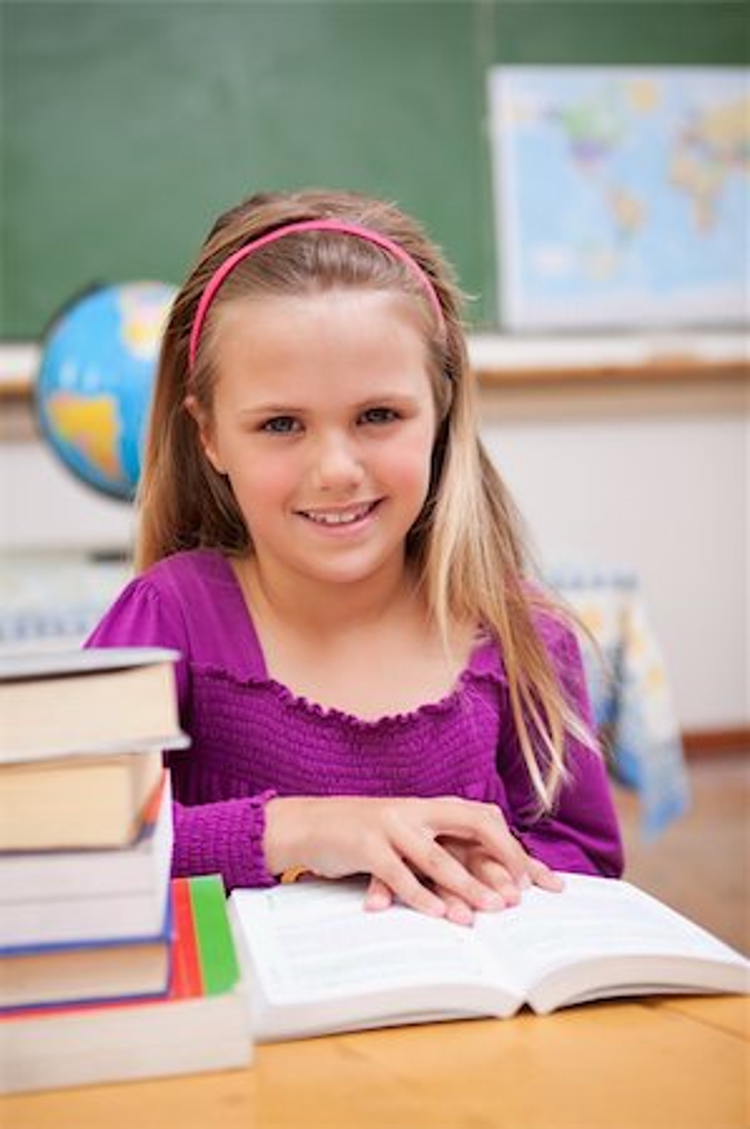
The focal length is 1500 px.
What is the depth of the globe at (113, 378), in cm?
252.7
